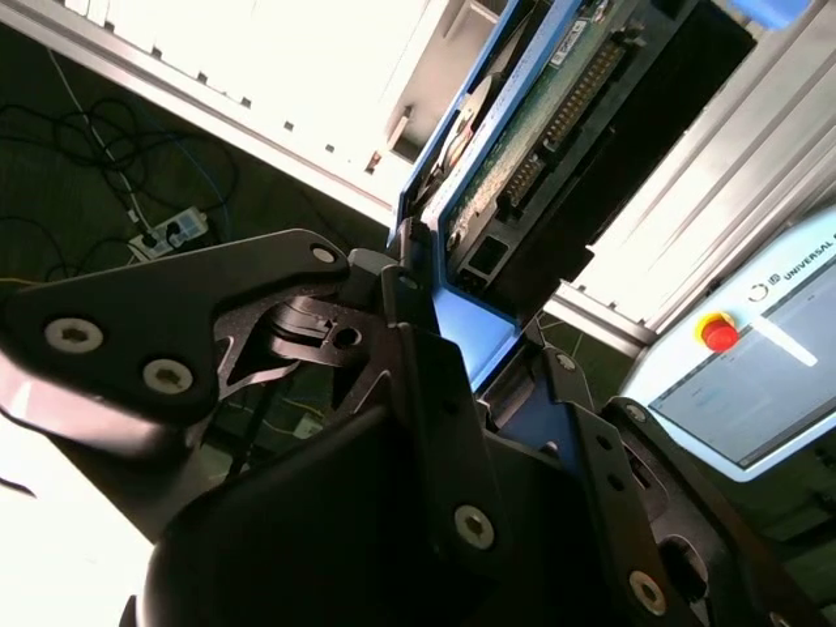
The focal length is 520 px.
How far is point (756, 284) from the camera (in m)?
0.472
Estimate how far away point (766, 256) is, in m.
0.461
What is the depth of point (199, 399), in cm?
6.8
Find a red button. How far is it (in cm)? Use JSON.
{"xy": [721, 336], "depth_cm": 47.9}
